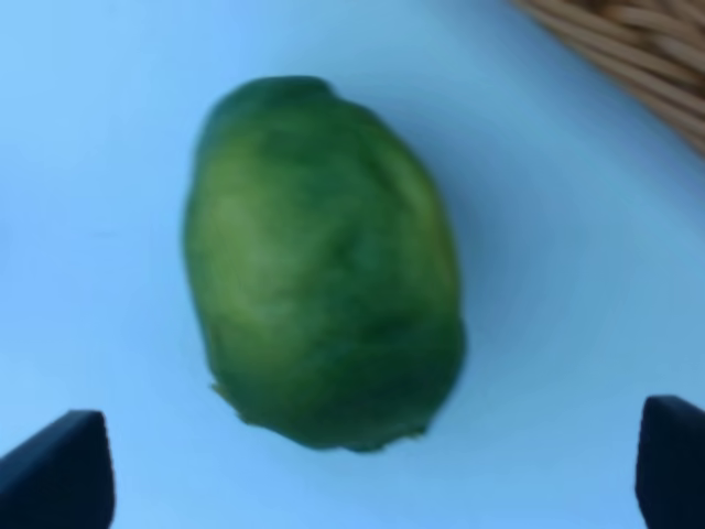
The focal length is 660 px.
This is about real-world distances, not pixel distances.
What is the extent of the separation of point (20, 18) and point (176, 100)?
43 mm

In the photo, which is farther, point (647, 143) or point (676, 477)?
point (647, 143)

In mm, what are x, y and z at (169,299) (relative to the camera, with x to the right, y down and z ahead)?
(-49, 8, 181)

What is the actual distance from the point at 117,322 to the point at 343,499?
7.9 centimetres

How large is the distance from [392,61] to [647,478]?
0.117 m

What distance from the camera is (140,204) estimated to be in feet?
0.577

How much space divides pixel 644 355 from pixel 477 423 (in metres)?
0.053

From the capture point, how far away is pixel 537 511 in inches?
7.61

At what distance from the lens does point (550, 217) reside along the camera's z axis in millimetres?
189

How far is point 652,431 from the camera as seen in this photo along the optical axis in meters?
0.113

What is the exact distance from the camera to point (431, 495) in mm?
190

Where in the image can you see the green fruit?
(325, 266)

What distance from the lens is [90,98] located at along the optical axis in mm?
171

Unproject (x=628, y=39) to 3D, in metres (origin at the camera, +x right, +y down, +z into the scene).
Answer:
(0.073, -0.060, 0.175)

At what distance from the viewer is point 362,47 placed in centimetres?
17.5

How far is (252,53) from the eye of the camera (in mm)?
173
